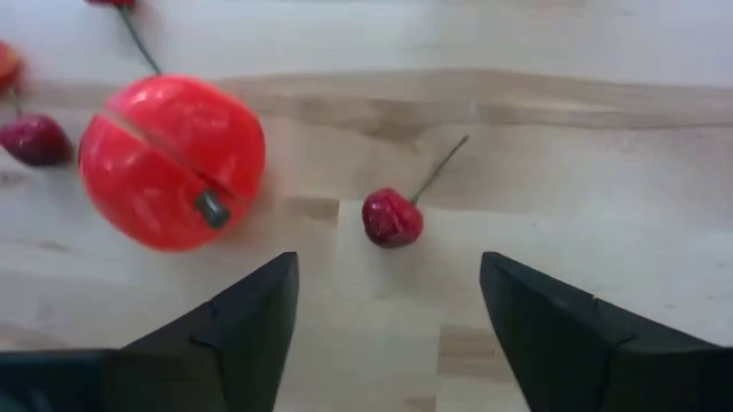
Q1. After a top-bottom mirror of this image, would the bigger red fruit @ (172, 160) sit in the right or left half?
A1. Left.

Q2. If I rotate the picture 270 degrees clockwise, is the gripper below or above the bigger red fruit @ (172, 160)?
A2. Above.

